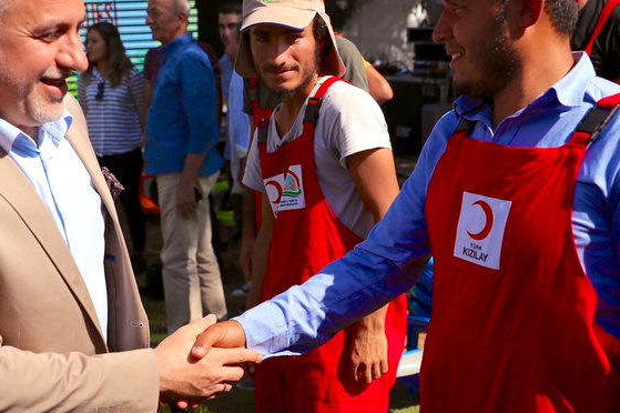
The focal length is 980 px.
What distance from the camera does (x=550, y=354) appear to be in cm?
170

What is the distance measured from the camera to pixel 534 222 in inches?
67.3

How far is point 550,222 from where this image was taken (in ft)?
5.55

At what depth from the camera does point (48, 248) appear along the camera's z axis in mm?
1789

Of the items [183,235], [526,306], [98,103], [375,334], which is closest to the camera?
[526,306]

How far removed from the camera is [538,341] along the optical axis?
5.60ft

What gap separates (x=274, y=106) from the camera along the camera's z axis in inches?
135

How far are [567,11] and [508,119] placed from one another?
234mm

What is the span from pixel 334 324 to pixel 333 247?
26.8 inches

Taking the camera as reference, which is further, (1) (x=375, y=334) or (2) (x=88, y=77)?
(2) (x=88, y=77)

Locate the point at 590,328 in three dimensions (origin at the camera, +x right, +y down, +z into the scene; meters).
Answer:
(0.48, 0.21, 1.68)

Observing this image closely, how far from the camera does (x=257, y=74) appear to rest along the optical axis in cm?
317

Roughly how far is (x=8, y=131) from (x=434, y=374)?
938mm

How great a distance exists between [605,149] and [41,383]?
1057 mm

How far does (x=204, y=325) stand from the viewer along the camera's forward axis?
2.18 meters

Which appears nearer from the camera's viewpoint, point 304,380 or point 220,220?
point 304,380

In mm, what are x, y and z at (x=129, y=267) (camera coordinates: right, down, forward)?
(-386, 130, 2101)

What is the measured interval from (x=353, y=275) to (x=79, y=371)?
2.40 ft

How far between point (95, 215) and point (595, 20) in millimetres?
2692

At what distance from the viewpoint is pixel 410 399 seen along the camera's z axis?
5.23 metres

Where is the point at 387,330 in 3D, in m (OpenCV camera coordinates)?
(0.24, 0.38, 3.02)

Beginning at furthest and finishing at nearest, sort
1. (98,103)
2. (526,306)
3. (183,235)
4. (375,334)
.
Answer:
1. (98,103)
2. (183,235)
3. (375,334)
4. (526,306)

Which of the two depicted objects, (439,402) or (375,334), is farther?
(375,334)
